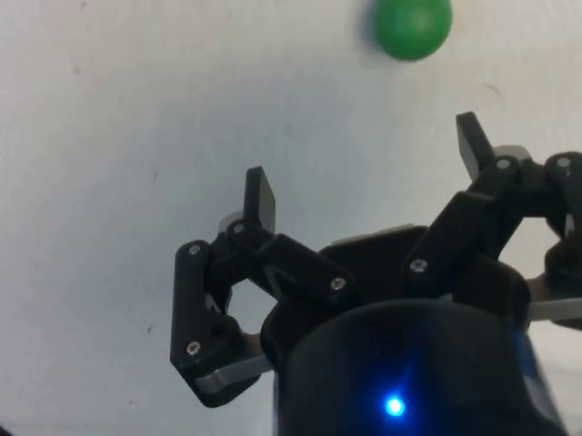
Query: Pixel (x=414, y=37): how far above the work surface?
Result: approx. 4.5 cm
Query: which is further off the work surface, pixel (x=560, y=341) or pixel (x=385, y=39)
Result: pixel (x=385, y=39)
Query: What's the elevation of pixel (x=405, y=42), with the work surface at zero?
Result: approx. 4.4 cm
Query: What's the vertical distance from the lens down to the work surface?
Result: approx. 31.7 cm
